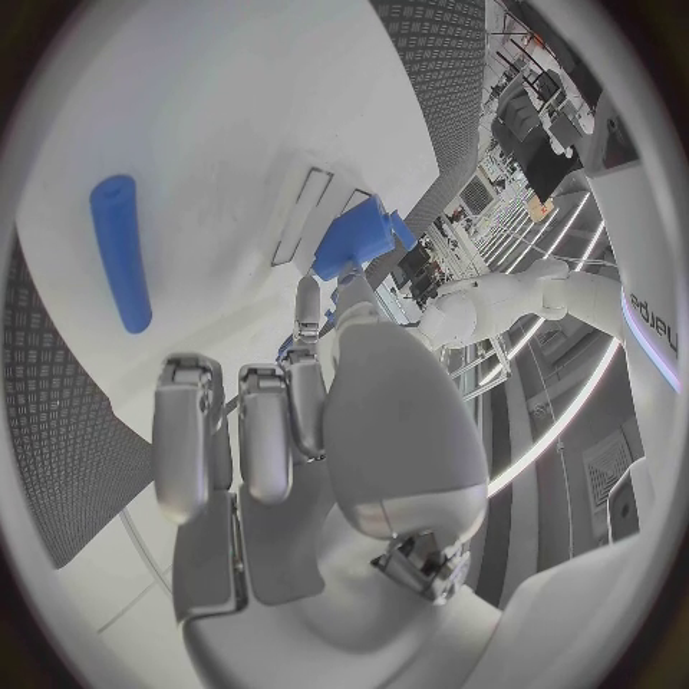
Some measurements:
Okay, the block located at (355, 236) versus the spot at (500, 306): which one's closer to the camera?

block located at (355, 236)

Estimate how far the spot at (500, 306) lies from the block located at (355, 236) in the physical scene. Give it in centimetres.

35.9

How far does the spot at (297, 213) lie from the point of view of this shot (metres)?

0.101

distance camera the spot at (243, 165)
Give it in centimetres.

6.0

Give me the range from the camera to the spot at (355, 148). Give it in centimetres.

9.6

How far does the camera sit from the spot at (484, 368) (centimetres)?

274.7

